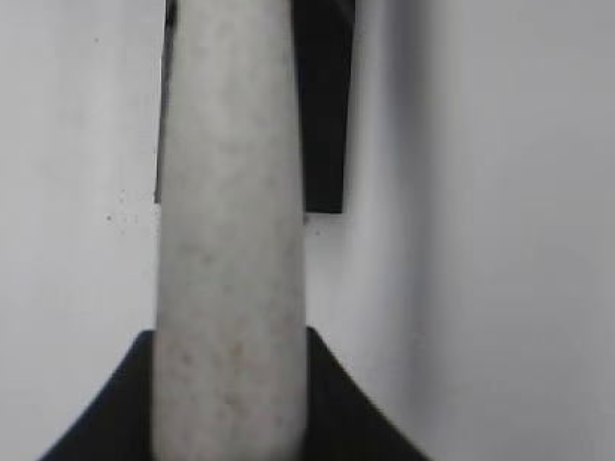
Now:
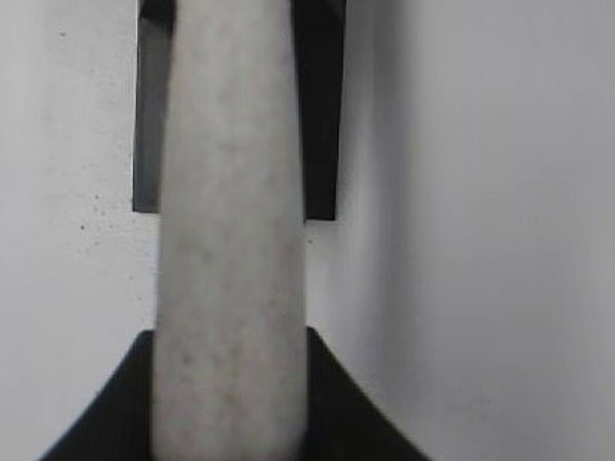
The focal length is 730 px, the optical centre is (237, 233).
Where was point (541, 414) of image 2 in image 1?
[547, 403]
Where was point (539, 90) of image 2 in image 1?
[543, 91]
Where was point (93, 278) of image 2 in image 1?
[118, 265]
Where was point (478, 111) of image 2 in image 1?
[484, 111]
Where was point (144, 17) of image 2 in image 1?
[170, 23]
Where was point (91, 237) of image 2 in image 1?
[117, 228]
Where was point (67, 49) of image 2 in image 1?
[100, 53]
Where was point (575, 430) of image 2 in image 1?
[581, 420]
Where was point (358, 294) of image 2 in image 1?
[369, 284]
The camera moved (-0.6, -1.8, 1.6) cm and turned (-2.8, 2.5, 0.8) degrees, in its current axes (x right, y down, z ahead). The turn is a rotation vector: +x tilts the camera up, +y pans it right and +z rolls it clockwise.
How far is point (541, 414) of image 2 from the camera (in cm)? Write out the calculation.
Match in image 1: (547, 403)
Lens distortion: small
With the camera's turn undone = (547, 403) rotated by (2.8, -2.5, -0.8) degrees = (509, 359)
Disparity in y = 359 - 414 = -55 px
Pixels from centre = 359 - 233 = 126 px
Depth = (focal length · move down - pixels from centre · move ahead) / disparity = (730 · (-1.8) - 126 · 1.6) / (-55) = (-1314 - 201.6) / (-55) = -1515.6 / (-55) = 27.6 cm
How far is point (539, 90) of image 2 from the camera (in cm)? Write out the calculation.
Match in image 1: (543, 91)
Lens distortion: small
With the camera's turn undone = (543, 91) rotated by (2.8, -2.5, -0.8) degrees = (507, 52)
Disparity in y = 52 - 90 = -38 px
Pixels from centre = 52 - 233 = -181 px
Depth = (focal length · move down - pixels from centre · move ahead) / disparity = (730 · (-1.8) - (-181) · 1.6) / (-38) = (-1314 - (-289.6)) / (-38) = -1024.4 / (-38) = 27.0 cm
